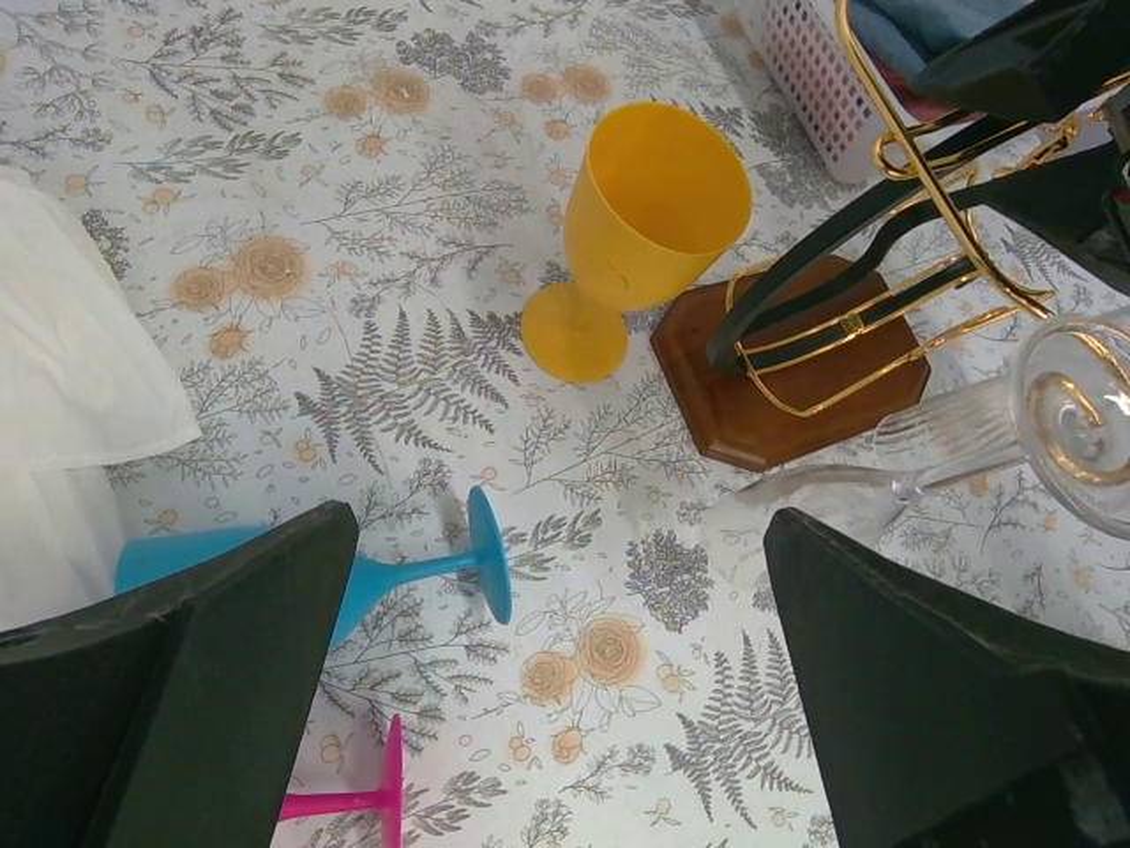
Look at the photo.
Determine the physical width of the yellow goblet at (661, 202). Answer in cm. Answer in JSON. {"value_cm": 7.2}
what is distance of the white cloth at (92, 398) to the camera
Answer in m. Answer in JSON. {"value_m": 0.357}
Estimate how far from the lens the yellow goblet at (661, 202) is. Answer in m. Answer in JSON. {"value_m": 0.368}
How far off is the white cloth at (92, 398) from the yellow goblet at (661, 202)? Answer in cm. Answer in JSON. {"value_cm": 31.9}
